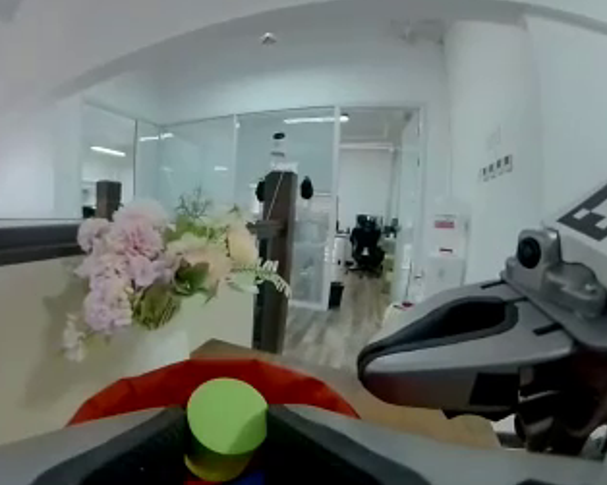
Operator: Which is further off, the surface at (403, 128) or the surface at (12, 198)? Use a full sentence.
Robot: Looking at the surface at (403, 128) and the surface at (12, 198), the one further back is the surface at (403, 128).
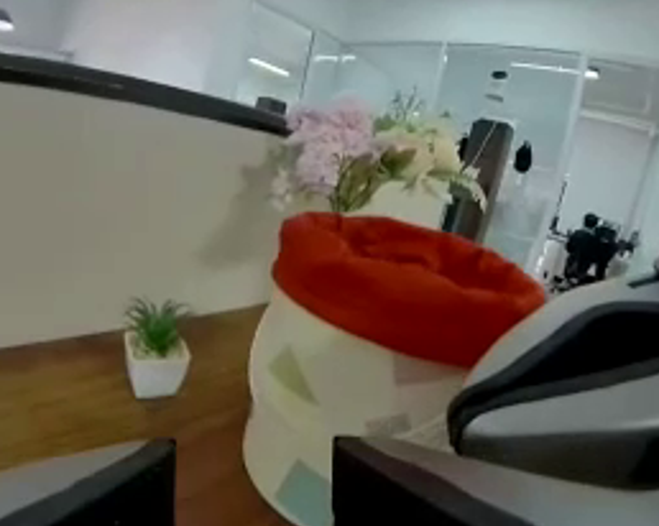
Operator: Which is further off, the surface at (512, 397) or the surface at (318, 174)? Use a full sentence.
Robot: Looking at the surface at (512, 397) and the surface at (318, 174), the one further back is the surface at (318, 174).
